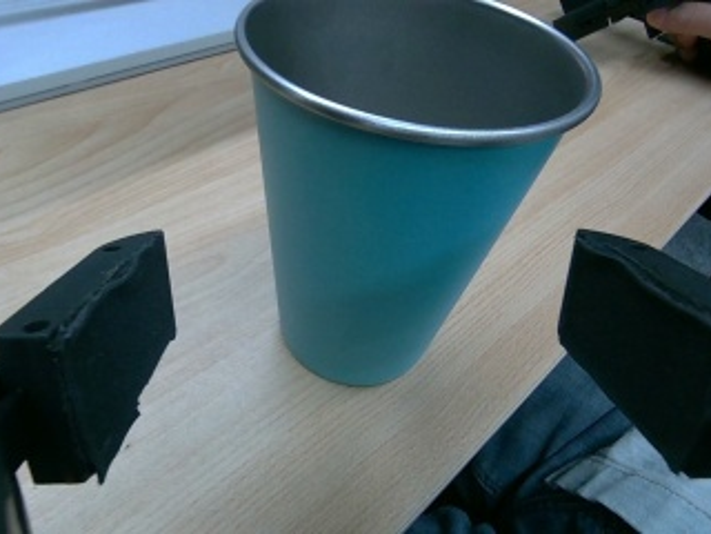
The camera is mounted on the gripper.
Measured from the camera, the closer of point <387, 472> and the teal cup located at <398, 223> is the teal cup located at <398, 223>.
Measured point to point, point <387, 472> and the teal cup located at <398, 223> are 92 mm apart.
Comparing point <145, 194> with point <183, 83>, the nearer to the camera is point <145, 194>.
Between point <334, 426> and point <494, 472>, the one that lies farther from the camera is point <494, 472>.
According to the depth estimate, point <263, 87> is 103 mm from the camera.
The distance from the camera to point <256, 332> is 188 mm.
